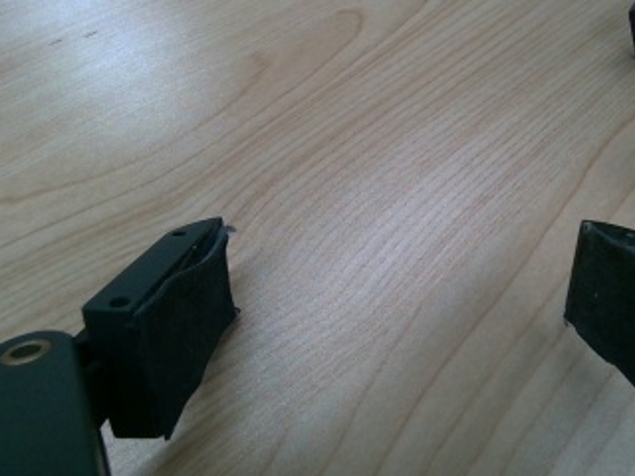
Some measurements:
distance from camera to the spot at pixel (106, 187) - 4.7 inches
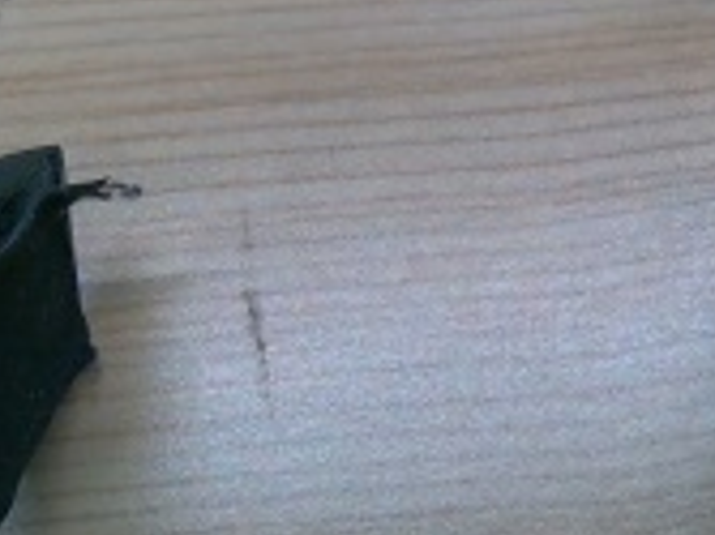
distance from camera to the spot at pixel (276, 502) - 3.8 inches
